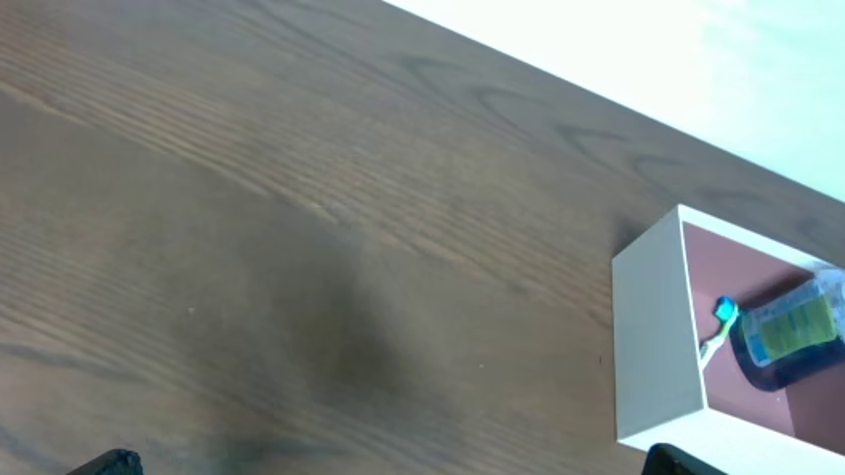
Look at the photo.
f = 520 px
Give me the fingertip distance to the box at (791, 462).
Answer: roughly 43.1 cm
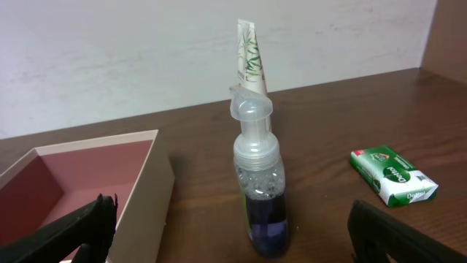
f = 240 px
Give me the fingertip distance to the green soap box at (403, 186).
Answer: roughly 26.9 cm
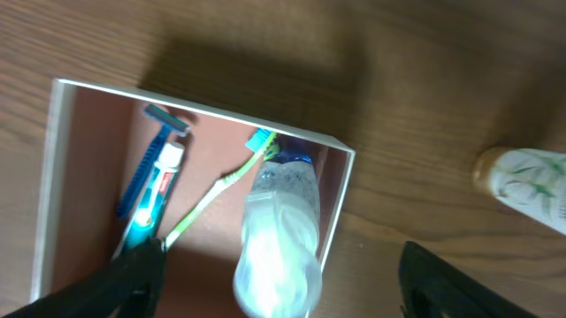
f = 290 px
Give me the fingertip distance to the blue plastic razor.
Answer: roughly 19.1 cm
